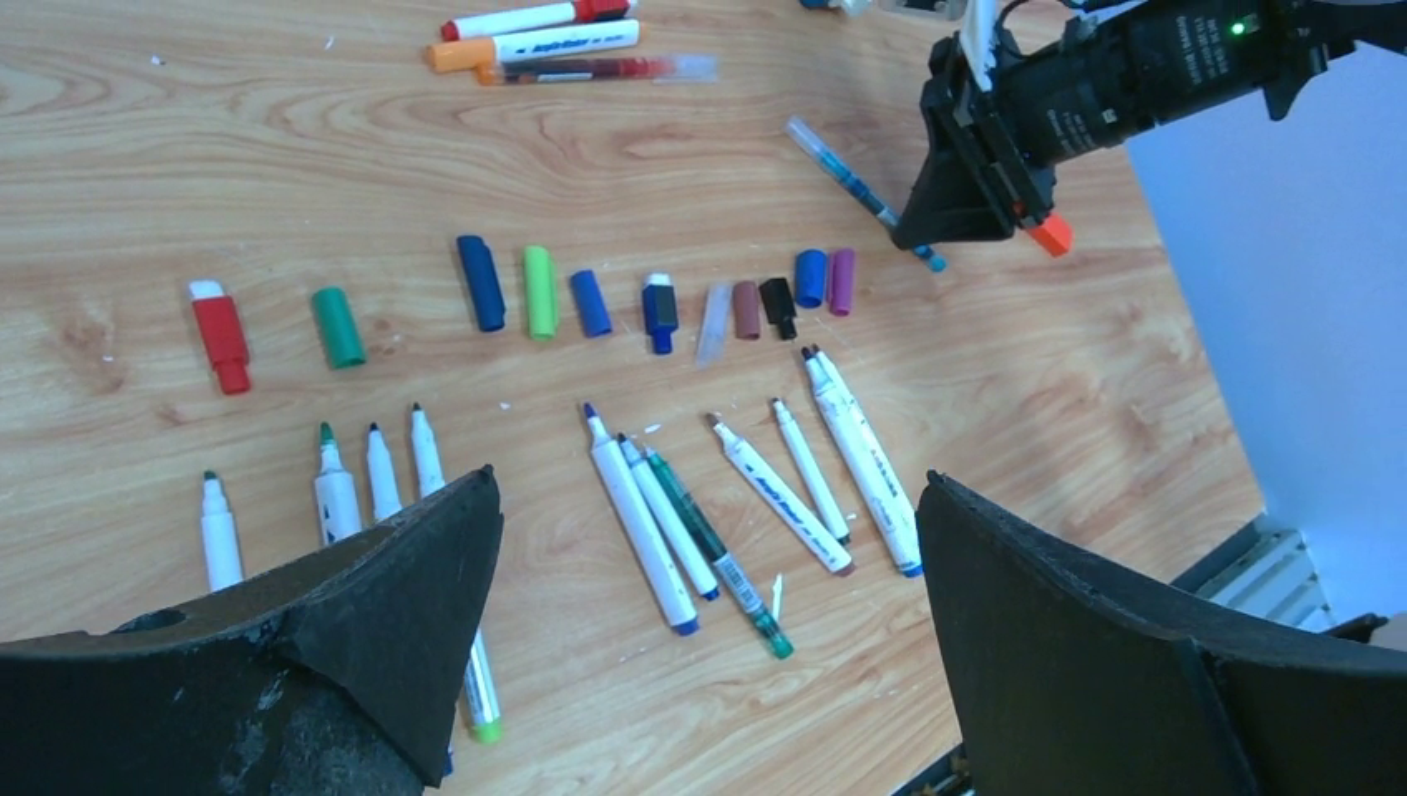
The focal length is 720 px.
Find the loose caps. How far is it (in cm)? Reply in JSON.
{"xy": [538, 291], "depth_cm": 31.8}
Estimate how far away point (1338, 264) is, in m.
0.614
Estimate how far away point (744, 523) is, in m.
0.356
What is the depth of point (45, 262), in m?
0.238
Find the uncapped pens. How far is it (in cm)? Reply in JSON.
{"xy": [637, 541], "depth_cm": 31.8}
